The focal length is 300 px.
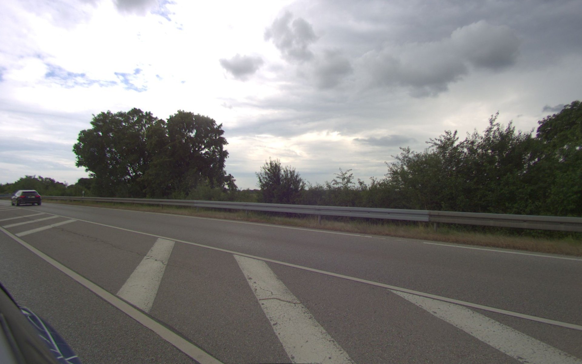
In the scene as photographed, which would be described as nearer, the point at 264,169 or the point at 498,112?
the point at 498,112

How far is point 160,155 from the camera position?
89.0ft

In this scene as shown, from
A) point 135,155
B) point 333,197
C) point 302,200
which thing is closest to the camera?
point 333,197

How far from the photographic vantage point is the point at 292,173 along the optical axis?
14679 mm

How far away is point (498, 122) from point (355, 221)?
18.4 feet

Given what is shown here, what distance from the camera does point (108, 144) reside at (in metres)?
29.8

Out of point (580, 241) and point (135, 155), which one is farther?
point (135, 155)

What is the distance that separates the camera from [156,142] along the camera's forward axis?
26.8m

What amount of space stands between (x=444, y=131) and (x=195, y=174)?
22544 mm

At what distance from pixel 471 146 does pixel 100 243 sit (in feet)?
38.6

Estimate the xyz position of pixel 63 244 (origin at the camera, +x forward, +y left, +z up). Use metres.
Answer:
(8.03, 5.91, -1.65)

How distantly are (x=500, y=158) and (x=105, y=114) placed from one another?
33379 mm

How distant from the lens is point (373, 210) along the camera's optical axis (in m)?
11.6

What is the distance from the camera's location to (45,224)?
13197mm

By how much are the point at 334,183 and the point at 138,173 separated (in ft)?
92.8

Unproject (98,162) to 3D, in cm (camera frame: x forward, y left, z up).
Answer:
(3062, 1899, 182)

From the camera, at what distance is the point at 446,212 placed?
9.86 meters

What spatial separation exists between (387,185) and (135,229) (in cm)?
933

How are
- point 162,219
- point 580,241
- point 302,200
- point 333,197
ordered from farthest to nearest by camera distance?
1. point 162,219
2. point 302,200
3. point 333,197
4. point 580,241

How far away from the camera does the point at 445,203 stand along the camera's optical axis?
9450 mm

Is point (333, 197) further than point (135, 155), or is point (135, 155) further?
point (135, 155)

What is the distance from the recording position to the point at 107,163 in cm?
3066

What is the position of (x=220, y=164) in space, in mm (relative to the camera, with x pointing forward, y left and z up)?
(28713, 6259, 1507)
